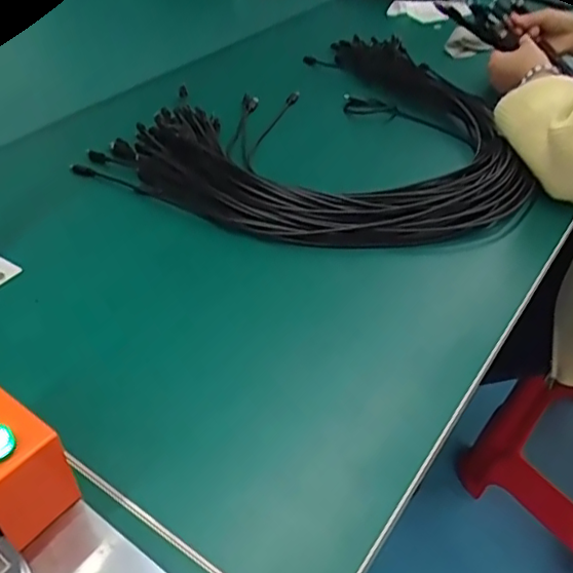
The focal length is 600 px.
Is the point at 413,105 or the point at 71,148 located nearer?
the point at 71,148

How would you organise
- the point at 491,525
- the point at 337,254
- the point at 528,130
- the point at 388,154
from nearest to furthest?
the point at 337,254 < the point at 528,130 < the point at 388,154 < the point at 491,525

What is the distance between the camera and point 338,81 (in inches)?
35.64

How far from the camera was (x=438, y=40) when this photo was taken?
3.552 feet

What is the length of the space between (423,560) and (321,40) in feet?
3.38

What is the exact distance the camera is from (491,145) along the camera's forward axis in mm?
723

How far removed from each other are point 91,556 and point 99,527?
1.7 cm

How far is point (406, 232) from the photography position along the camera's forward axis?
1.976ft

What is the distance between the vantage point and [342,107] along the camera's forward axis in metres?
0.88

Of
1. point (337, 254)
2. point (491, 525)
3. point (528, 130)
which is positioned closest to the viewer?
point (337, 254)

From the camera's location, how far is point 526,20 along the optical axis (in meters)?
0.94

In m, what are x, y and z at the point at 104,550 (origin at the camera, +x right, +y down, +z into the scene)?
(-0.104, 0.151, 0.344)

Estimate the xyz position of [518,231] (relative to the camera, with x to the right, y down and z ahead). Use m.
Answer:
(0.246, -0.058, 0.639)

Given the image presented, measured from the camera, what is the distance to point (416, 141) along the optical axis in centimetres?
82.5

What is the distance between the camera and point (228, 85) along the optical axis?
2.915 feet

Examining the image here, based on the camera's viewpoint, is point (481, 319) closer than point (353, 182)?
Yes

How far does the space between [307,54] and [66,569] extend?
88.5 cm

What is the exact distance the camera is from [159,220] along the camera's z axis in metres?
0.64

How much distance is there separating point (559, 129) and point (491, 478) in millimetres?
762

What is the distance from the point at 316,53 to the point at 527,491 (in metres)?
0.87

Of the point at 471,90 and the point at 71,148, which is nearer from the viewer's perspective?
the point at 71,148

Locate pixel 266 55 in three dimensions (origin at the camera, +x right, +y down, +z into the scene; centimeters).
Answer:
(-3.4, -38.8, 101.1)

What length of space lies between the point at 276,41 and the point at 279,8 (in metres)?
0.35
